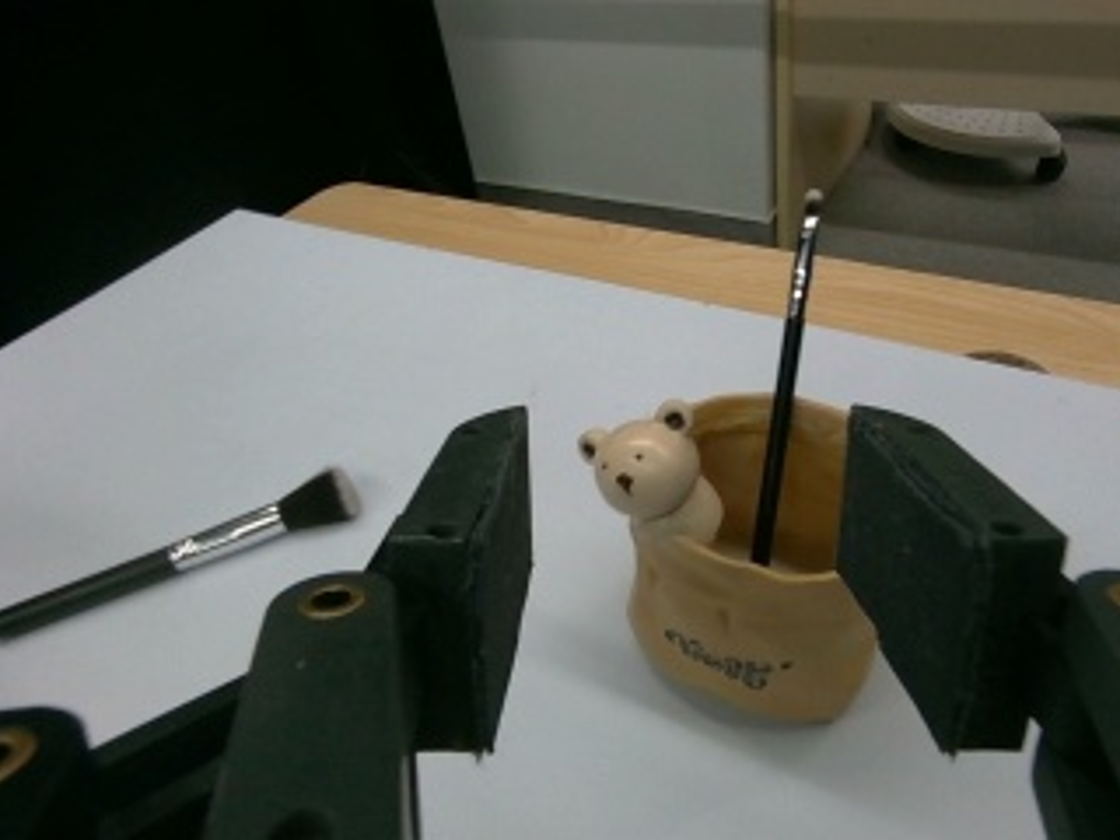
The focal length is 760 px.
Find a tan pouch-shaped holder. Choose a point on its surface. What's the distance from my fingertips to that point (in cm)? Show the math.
Where the fingertips would meet: pixel (680, 478), depth ≈ 11.2 cm
Tan pouch-shaped holder: pixel (754, 631), depth ≈ 20.0 cm
Forward = object depth − fingertip depth = 20.0 − 11.2 = 8.8 cm
Right of the fingertips ≈ 2.6 cm
Down from the fingertips ≈ 4.7 cm
Straight-line distance = √(forward² + right² + down²) = √(8.8² + 2.6² + 4.7²) = 10.3 cm
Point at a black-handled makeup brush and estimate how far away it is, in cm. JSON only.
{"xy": [320, 502], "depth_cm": 31.5}
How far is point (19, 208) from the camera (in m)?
1.07
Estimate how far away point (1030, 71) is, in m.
1.18
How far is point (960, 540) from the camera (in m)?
0.07
